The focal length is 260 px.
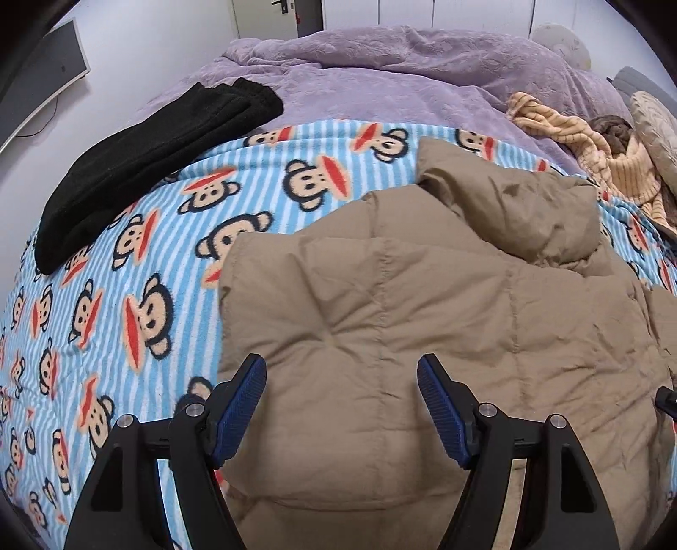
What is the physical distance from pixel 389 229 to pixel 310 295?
0.081 m

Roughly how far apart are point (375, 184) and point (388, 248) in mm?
122

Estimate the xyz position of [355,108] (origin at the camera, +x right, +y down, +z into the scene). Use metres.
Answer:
(0.024, -0.297, 0.355)

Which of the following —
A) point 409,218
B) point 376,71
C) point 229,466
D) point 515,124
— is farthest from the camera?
point 376,71

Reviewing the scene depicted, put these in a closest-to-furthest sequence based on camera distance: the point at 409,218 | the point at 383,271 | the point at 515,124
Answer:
1. the point at 383,271
2. the point at 409,218
3. the point at 515,124

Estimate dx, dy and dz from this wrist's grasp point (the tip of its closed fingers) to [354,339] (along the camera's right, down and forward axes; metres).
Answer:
(0.008, -0.005, 0.017)

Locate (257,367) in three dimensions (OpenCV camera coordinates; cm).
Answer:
(-3.5, 3.4, 10.4)

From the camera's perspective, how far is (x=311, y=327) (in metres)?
0.149

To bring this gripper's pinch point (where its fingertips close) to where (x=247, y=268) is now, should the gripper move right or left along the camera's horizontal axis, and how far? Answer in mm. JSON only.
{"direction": "left", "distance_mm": 55}

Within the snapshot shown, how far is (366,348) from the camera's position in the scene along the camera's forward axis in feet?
0.479

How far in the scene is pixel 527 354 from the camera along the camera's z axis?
13.6 centimetres

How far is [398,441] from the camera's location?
0.119m

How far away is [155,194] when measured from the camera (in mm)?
264

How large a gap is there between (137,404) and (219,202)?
0.215m

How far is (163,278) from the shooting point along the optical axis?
197 millimetres

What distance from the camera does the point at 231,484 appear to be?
0.344 feet

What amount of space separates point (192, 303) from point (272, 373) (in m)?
0.104

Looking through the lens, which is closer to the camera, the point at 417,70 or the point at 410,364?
the point at 410,364

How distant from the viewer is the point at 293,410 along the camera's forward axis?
0.125 metres

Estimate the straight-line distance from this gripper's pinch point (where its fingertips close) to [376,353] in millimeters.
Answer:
26

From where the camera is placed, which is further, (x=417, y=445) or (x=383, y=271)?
(x=383, y=271)

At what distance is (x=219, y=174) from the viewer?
27.4 centimetres

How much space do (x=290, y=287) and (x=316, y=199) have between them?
13.4cm

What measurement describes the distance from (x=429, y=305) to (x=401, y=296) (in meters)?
0.019

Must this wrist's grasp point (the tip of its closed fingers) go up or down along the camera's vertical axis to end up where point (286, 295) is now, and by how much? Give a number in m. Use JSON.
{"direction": "up", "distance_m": 0.031}

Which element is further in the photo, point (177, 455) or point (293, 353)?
point (293, 353)

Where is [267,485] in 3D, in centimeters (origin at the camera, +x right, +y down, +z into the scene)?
(-3.9, 10.3, 10.5)
